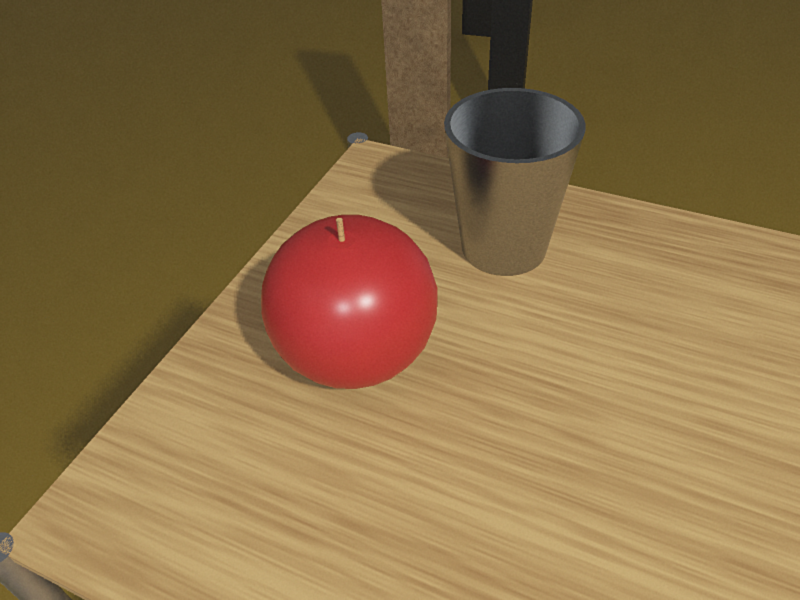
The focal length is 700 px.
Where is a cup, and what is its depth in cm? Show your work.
Position in the image: (510, 190)
Endpoints: (470, 263), (526, 89)
Size in the image = √((526 − 470)² + (263 − 89)²) = 183 px
Actual size ≈ 9.1 cm
Depth = focal length × actual size / size in the image = 700 × 9.1 / 183 = 34.8 cm
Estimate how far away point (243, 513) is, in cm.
27.7
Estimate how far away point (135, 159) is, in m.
2.615
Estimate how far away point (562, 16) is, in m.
3.309
